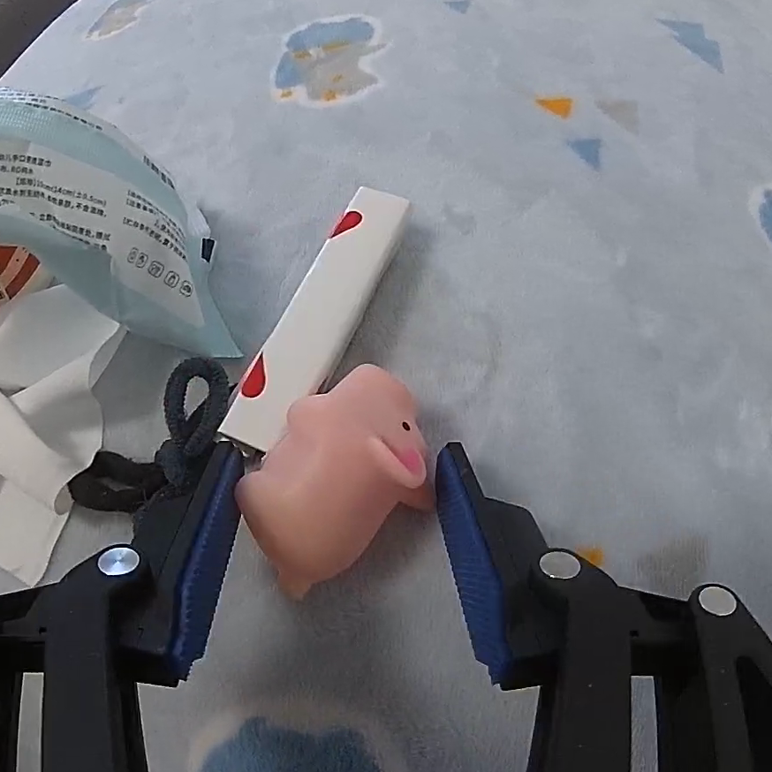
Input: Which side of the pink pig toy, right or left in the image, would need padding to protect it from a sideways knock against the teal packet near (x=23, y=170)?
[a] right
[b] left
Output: [b]
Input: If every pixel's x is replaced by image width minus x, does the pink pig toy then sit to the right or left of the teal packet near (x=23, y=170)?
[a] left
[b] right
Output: [a]
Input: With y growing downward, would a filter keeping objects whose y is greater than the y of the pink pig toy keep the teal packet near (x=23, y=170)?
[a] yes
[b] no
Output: [b]
